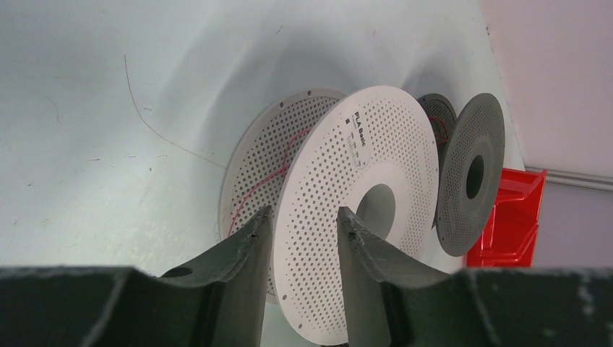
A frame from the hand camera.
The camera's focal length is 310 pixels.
Q1. Pushing the white perforated spool at pixel (x=332, y=175) in a straight line until it touches the grey spool at pixel (x=469, y=164): which way does the white perforated spool at pixel (x=332, y=175) travel in the camera's view, left or right?
A1. right

Q2. Suppose both were swapped for identical balls at the same spots. Which ball would appear larger, the white perforated spool at pixel (x=332, y=175) or the grey spool at pixel (x=469, y=164)?
A2. the white perforated spool

Q3. Sweeping your gaze from the left side of the picture, which of the grey spool at pixel (x=469, y=164) or the white perforated spool at pixel (x=332, y=175) would you notice earlier?
A3. the white perforated spool

